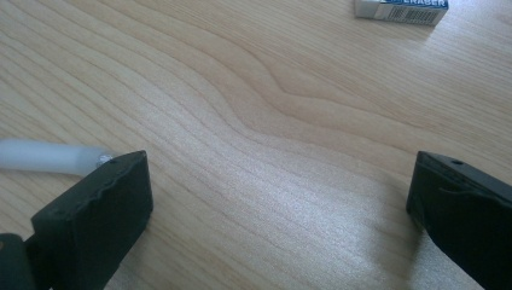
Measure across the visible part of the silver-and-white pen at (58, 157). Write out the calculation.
Physical size: about 1.1 cm
Opposite edges: (57, 172), (60, 143)
Size in pixels = sqrt((60 - 57)^2 + (172 - 143)^2) = 29 px
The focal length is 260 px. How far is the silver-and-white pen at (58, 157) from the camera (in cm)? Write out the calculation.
Distance from the camera = focal length * physical size / size in pixels = 260 * 1.1 / 29 = 9.9 cm
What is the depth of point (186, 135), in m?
0.110
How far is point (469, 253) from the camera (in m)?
0.066
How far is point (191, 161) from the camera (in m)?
0.105
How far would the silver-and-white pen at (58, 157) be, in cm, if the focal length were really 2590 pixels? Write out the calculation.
Distance from the camera = focal length * physical size / size in pixels = 2590 * 1.1 / 29 = 98.2 cm
